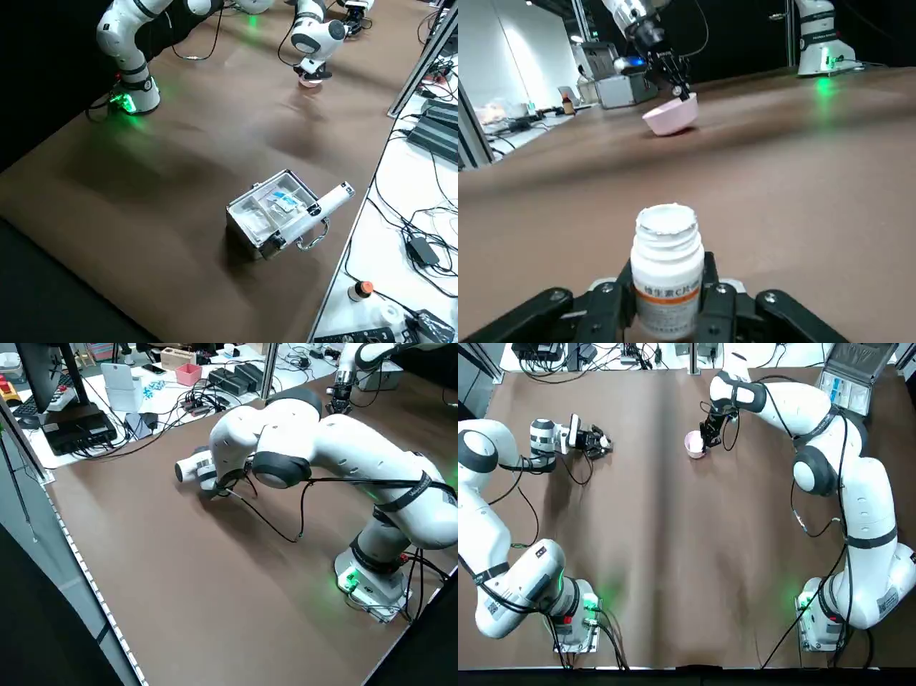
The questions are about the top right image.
Does the surface at 496,265 sit beyond the 100 mm mark from the camera?

yes

Depth-wise, the white bottle at 668,251 or the surface at 831,245: which comes first?

the white bottle at 668,251

If I drew a straight line from the surface at 850,227 to the white bottle at 668,251, how long would it be?

about 156 mm

